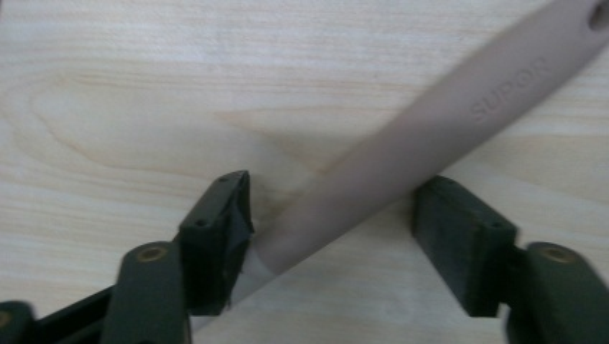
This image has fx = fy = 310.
Prompt: Estimate the real-world distance between the surface at (371, 159) and the surface at (510, 60). Give it in mm. Tell me briefly.
Response: approx 49 mm

Prompt: how far away is the surface at (204, 115) from the camera in this shot
Give it in mm. Tell me briefly.
Response: That's 111 mm.

Prompt: If I'm looking through this camera, how far away is the surface at (46, 82) (mm)? Tell me briefly.
Response: 116 mm.

Prompt: Need depth of the surface at (298, 27) from the camera. Give it in mm. Tell me briefly.
Response: 102 mm or so.

Prompt: What depth would a depth sensor at the camera report for the surface at (371, 159) (mm)? Tell me briefly.
Response: Around 84 mm.

Prompt: Depth of the surface at (510, 60) from the viewer (mm)? Tell me briefly.
Response: Depth: 87 mm.

